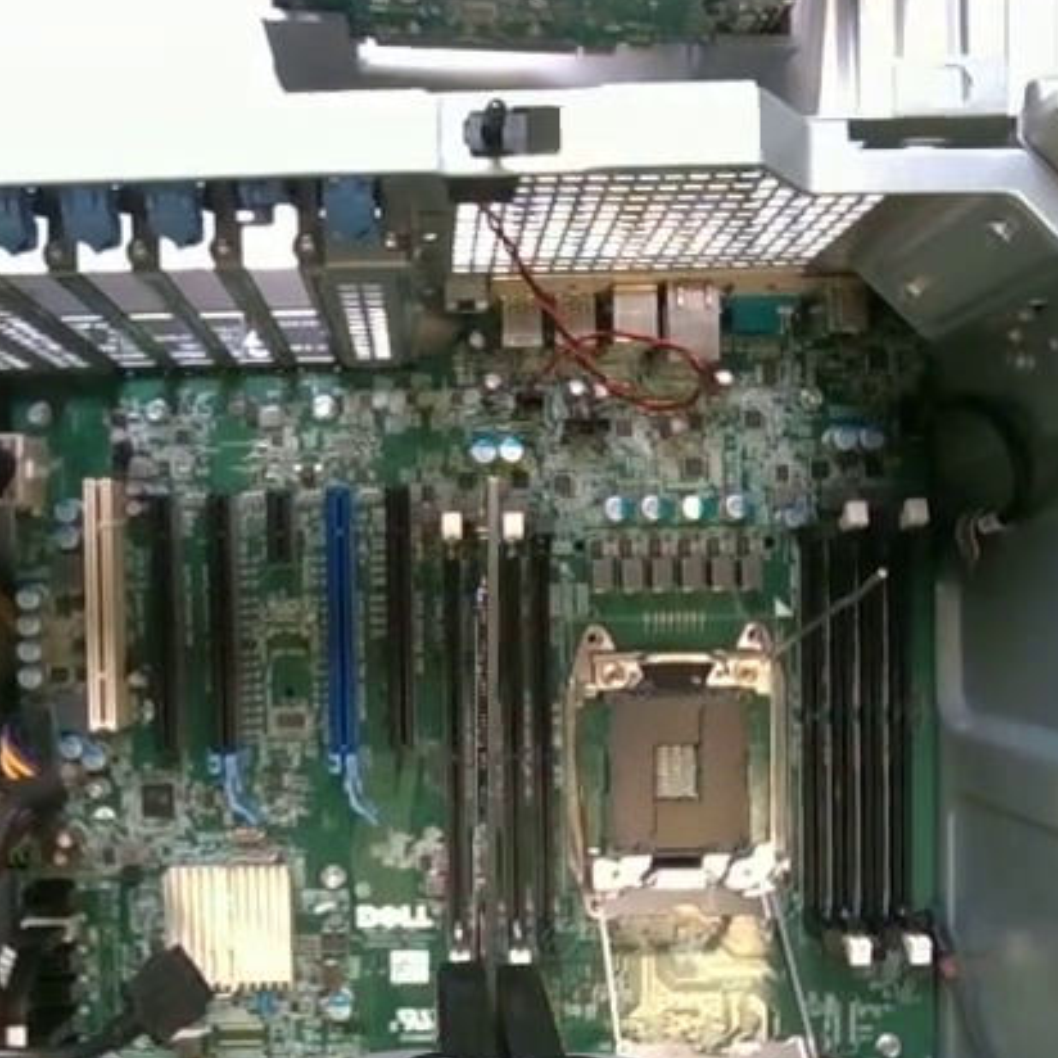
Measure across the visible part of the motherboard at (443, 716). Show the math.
Actual size ≈ 30.8 cm
Edges: (51, 729), (927, 700)
Apparent size = √((927 − 51)² + (729 − 700)²) = 876 px
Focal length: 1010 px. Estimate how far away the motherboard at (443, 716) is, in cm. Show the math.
Distance = focal length × actual size / apparent size = 1010 × 30.8 / 876 = 35.5 cm
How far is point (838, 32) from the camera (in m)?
0.37
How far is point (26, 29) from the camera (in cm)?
37.1
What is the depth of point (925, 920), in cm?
34.8
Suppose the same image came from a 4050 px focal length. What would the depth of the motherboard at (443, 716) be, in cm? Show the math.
Distance = focal length × actual size / apparent size = 4050 × 30.8 / 876 = 142.4 cm
